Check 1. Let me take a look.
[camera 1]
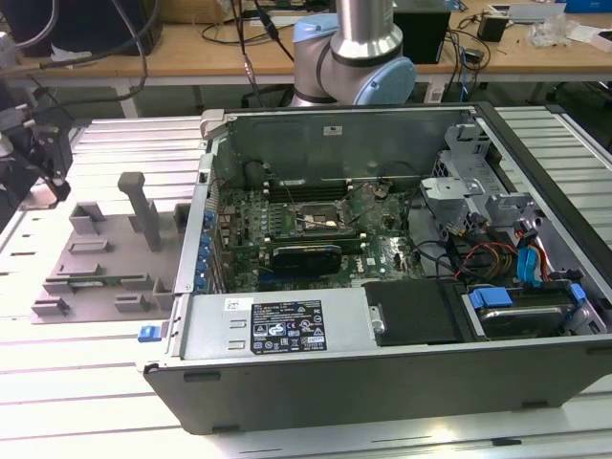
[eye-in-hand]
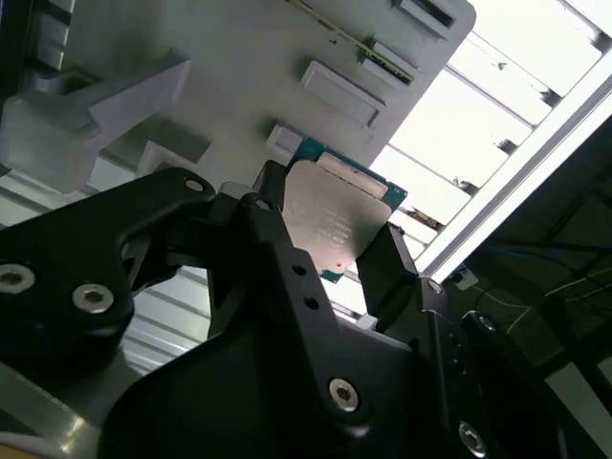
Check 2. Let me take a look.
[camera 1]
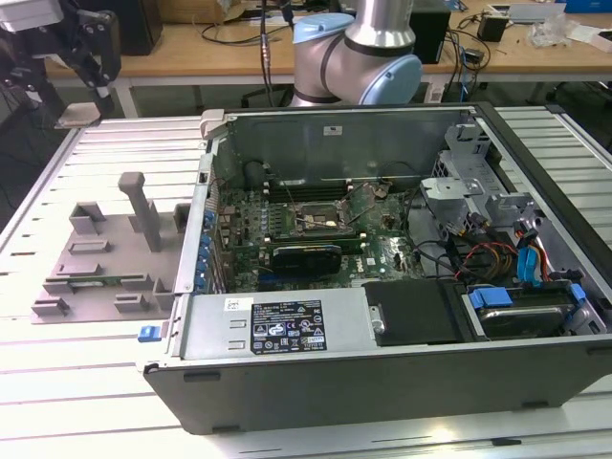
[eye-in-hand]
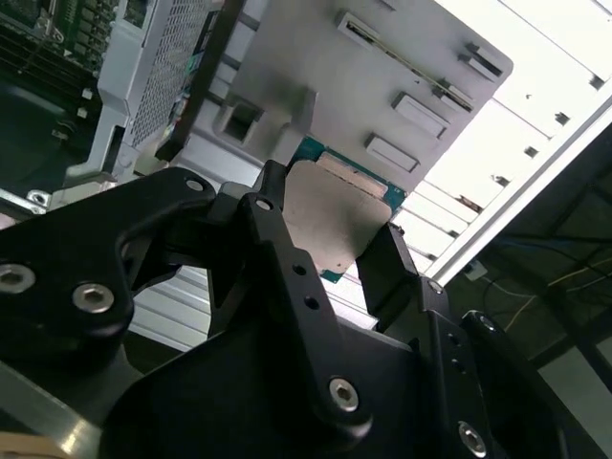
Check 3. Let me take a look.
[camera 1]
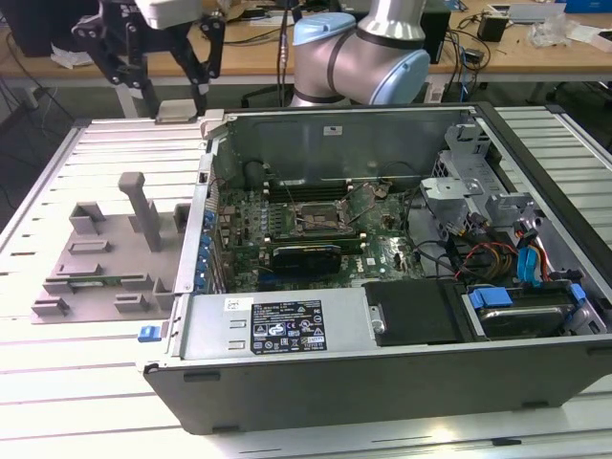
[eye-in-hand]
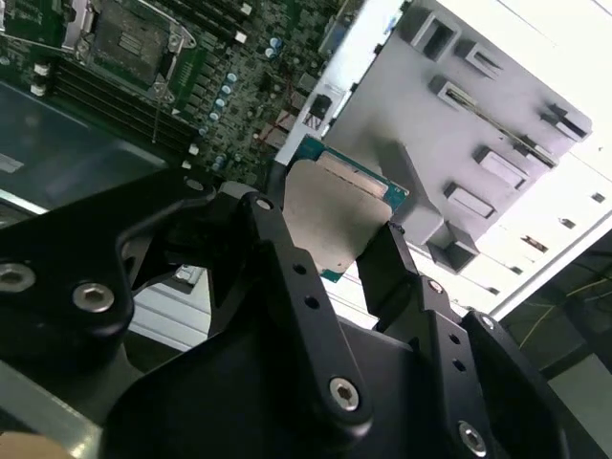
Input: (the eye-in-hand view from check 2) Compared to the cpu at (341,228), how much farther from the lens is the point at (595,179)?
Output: 108 cm
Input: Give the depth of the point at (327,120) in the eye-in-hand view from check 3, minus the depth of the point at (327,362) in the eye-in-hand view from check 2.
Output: 15 cm
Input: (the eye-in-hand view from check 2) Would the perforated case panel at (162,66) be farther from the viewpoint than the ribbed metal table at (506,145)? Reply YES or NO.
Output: NO
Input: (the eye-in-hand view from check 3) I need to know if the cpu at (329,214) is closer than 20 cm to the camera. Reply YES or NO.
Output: YES
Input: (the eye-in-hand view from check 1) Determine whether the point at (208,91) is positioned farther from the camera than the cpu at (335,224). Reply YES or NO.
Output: YES
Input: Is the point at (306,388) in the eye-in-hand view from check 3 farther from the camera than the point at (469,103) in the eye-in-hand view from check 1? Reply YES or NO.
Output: NO
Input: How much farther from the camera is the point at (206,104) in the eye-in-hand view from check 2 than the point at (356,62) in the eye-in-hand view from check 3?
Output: 18 cm
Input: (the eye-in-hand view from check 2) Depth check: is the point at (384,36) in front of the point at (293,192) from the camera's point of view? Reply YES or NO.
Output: NO
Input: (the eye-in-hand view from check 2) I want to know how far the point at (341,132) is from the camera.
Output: 38 cm
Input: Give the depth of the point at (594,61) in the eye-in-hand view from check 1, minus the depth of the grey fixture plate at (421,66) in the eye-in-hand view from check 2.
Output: -10 cm
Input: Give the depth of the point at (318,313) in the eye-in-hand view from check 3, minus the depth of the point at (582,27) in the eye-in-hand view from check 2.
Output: -25 cm
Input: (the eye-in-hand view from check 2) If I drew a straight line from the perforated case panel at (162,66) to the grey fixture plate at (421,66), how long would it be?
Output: 23 cm
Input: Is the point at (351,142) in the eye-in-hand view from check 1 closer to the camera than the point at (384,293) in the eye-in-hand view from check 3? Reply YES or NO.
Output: NO
